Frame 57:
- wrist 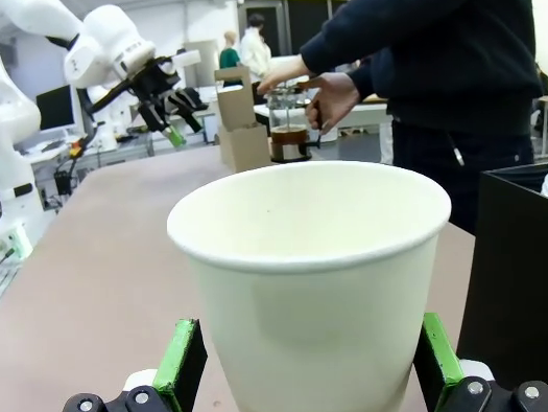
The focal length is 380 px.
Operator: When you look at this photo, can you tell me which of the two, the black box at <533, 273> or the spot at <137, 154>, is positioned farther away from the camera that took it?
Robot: Looks like the spot at <137, 154>.
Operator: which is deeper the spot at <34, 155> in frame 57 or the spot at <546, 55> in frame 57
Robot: Farther: the spot at <546, 55> in frame 57
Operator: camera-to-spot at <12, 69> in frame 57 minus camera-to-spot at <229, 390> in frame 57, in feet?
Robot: The gap is 16.0 ft.
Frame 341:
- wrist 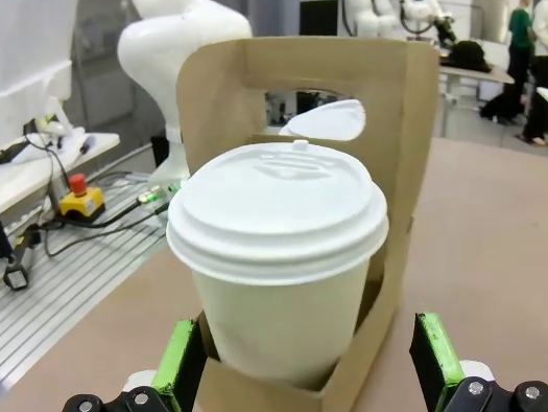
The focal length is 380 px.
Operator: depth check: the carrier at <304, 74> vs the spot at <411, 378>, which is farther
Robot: Looks like the spot at <411, 378>.
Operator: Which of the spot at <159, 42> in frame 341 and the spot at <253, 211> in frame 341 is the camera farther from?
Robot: The spot at <159, 42> in frame 341 is the farther one.
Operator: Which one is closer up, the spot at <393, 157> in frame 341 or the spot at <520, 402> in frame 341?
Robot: The spot at <520, 402> in frame 341 is closer.
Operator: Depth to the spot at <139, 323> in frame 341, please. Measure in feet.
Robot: Roughly 1.0 ft from the viewpoint.
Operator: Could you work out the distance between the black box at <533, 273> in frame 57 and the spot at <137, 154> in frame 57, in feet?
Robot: approx 7.7 ft
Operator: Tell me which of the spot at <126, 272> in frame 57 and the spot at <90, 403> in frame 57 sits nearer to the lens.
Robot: The spot at <90, 403> in frame 57 is closer to the camera.
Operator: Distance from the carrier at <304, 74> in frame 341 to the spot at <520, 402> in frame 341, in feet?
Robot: That's roughly 0.5 ft.
